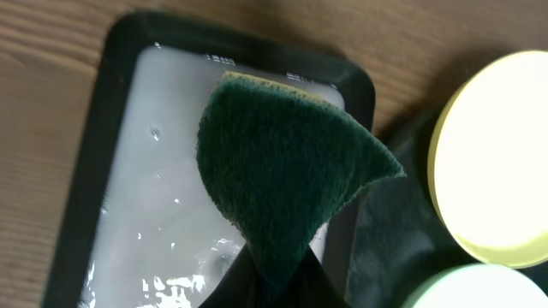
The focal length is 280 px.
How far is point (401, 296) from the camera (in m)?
0.240
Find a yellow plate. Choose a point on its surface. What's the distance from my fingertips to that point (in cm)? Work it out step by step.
Where the fingertips would meet: pixel (273, 253), depth ≈ 9.5 cm
Yellow plate: pixel (488, 154), depth ≈ 25.7 cm
Ahead = object depth - fingertip depth = 25.7 - 9.5 = 16.2 cm
Right of the fingertips ≈ 19.9 cm
Down from the fingertips ≈ -3.4 cm
Total distance = √(ahead² + right² + down²) = √(16.2² + 19.9² + (-3.4)²) = 25.9 cm
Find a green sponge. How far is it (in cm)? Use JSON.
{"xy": [289, 157], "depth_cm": 6.5}
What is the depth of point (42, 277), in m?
0.195
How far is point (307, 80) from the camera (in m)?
0.234
